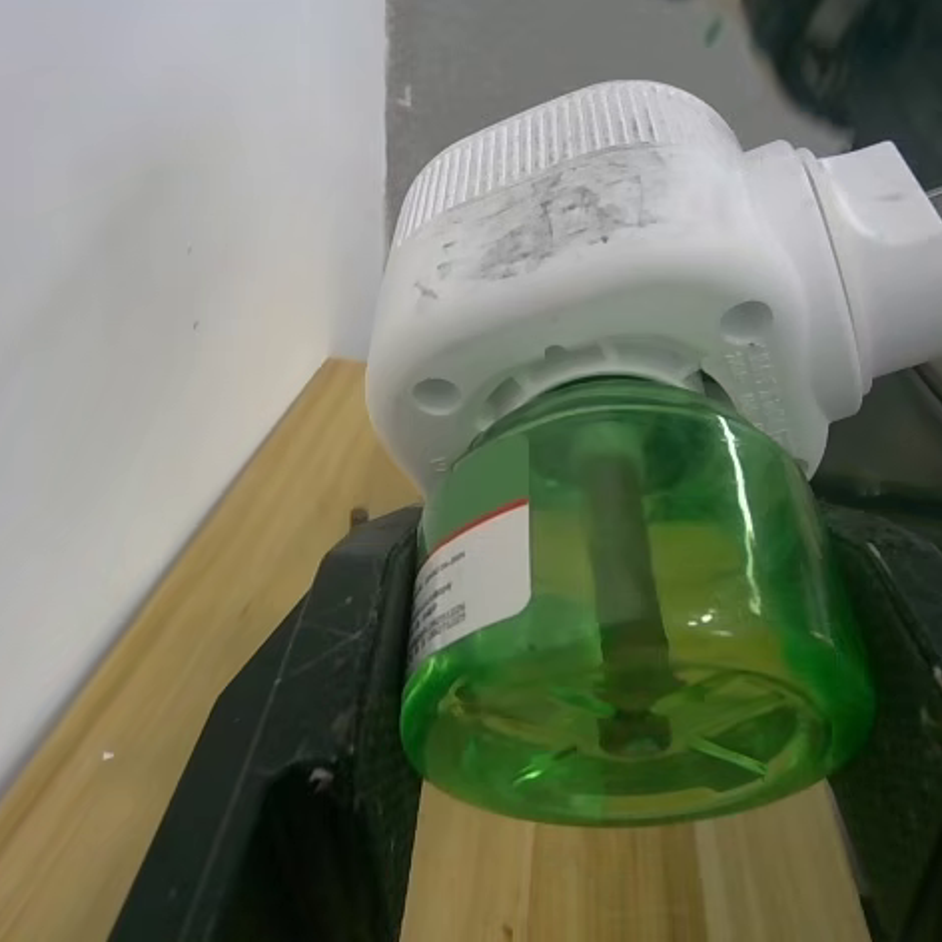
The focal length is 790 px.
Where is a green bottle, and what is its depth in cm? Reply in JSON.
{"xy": [635, 651], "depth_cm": 6.0}
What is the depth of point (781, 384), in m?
0.09
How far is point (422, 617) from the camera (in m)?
0.07
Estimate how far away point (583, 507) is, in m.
0.07
